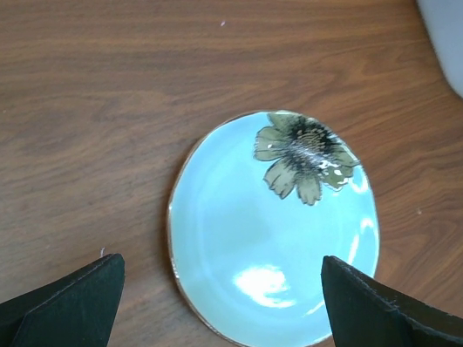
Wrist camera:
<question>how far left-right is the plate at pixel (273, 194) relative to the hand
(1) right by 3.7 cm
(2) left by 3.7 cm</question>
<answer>(1)</answer>
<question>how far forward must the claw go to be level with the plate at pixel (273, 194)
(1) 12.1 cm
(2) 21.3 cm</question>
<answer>(1)</answer>
